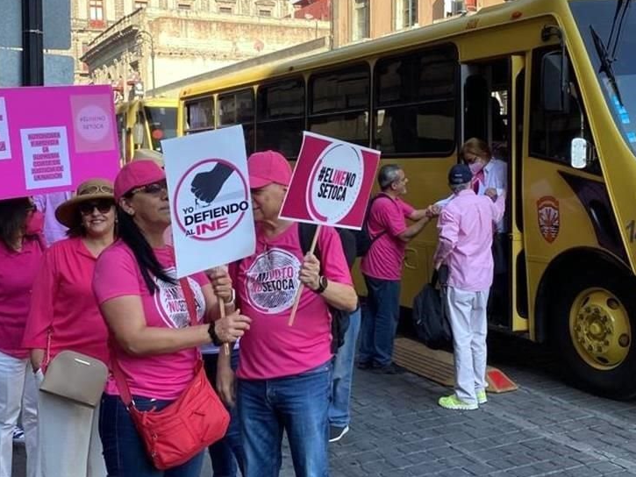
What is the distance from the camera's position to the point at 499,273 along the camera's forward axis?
23.3ft

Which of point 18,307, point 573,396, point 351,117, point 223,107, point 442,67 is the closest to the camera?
point 18,307

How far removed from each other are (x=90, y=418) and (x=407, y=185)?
5488 millimetres

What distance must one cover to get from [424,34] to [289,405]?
543 centimetres

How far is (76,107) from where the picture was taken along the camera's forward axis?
4861mm

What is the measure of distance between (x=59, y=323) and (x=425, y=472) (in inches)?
94.8

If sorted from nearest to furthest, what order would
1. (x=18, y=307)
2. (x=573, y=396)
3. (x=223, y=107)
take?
(x=18, y=307) → (x=573, y=396) → (x=223, y=107)

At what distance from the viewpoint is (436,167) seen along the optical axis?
7840mm

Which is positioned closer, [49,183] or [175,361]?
[175,361]

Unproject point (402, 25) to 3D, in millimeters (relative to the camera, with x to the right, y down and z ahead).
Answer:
(3125, -7894, 30369)

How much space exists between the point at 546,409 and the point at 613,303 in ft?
3.12

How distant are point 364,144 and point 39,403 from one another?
6.24 metres

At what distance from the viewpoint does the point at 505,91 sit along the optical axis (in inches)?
286

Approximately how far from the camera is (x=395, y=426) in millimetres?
5724

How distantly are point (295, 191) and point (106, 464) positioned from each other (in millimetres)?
1205

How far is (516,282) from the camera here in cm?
683

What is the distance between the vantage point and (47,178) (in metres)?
4.74

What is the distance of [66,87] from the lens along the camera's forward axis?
4.83 meters

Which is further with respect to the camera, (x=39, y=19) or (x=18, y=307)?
(x=39, y=19)

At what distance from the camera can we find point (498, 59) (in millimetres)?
7119

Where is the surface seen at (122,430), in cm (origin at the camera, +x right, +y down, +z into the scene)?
(-67, 66, 281)

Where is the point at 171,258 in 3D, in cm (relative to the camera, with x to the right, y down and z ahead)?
(-53, 7, 300)

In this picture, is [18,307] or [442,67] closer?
[18,307]
